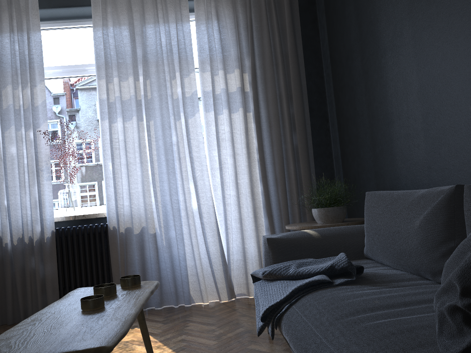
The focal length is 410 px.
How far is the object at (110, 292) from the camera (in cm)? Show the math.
Endpoints: (81, 308), (139, 275)
True size ≈ 21.5 cm
Apparent size = √((139 − 81)² + (308 − 275)²) = 67 px
Depth = focal length × true size ÷ apparent size = 410 × 21.5 ÷ 67 = 131.6 cm
